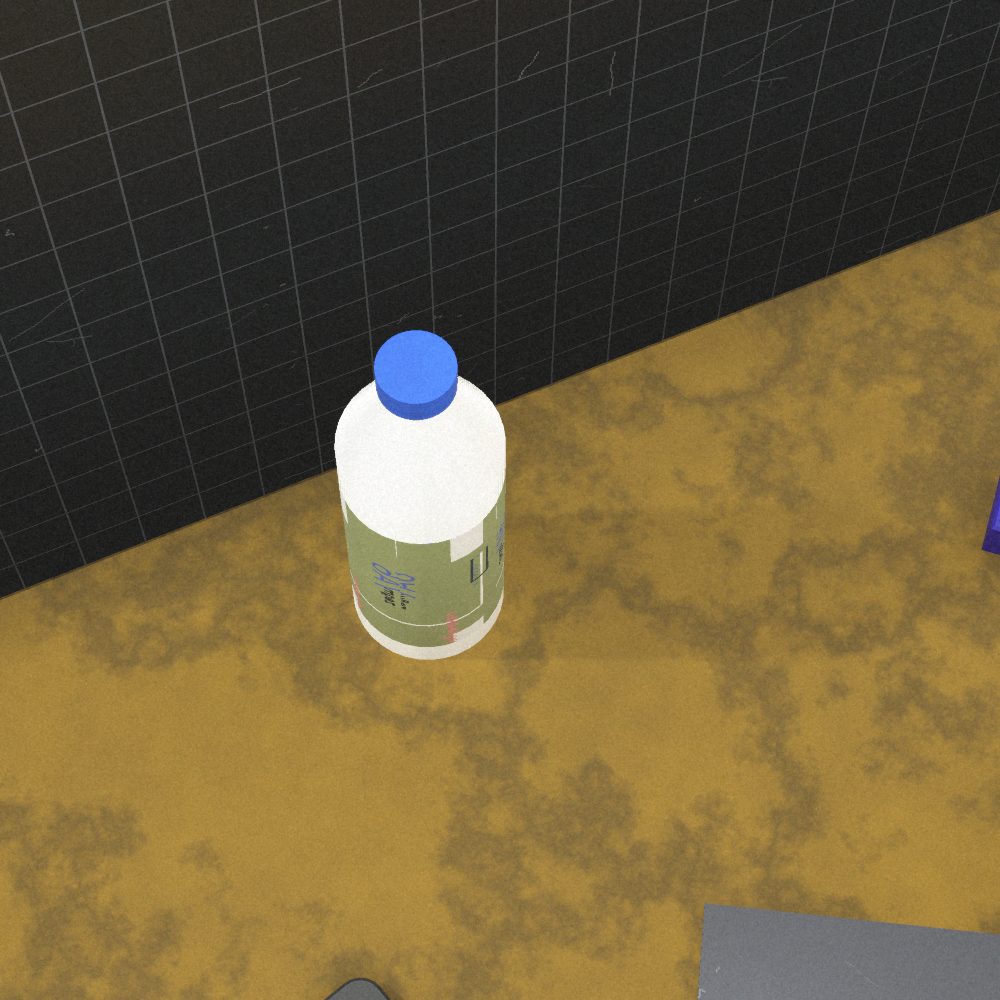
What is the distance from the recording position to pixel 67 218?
104.2 cm

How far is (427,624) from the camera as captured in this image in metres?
1.016

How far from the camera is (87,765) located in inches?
40.63

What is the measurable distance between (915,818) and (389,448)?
28.9cm

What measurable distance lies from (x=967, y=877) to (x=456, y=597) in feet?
0.793

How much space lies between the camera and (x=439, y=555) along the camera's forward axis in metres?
0.953

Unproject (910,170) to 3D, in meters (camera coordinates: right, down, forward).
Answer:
(0.224, -0.180, 1.338)

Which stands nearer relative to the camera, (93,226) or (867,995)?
(867,995)

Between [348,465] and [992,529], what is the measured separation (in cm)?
30.0

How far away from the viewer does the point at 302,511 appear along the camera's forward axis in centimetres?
108.2

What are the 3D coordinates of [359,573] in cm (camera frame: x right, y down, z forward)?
(-5.8, 3.0, 100.2)

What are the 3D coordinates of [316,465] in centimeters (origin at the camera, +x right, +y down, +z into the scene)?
(-10.1, -1.9, 134.6)

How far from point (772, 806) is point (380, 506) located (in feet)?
0.747

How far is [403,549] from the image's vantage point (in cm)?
94.8

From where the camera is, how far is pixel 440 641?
3.395ft

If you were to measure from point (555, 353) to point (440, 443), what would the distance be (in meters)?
0.455

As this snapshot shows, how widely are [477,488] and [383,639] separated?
0.477 feet

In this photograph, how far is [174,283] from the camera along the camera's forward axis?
1.122 m

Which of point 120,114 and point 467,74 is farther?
point 467,74

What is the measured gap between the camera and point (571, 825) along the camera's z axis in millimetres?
1022
